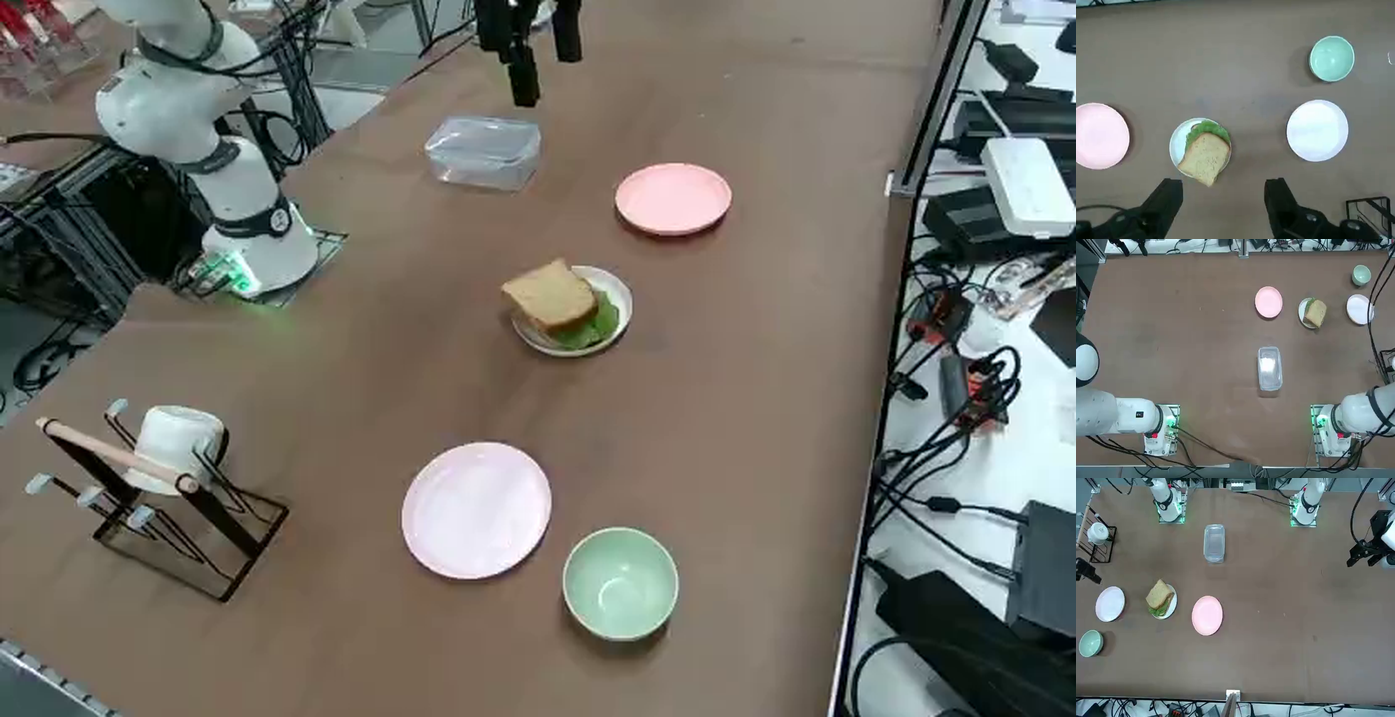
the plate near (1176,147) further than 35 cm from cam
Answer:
yes
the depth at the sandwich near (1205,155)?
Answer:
Looks like 53.1 cm.
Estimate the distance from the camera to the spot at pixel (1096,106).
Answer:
About 56.9 cm from the camera.
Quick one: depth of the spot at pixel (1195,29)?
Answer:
Around 56.9 cm.
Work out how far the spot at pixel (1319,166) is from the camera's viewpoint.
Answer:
Close to 60.0 cm.
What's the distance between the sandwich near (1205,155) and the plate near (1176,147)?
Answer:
11.6 cm or so.
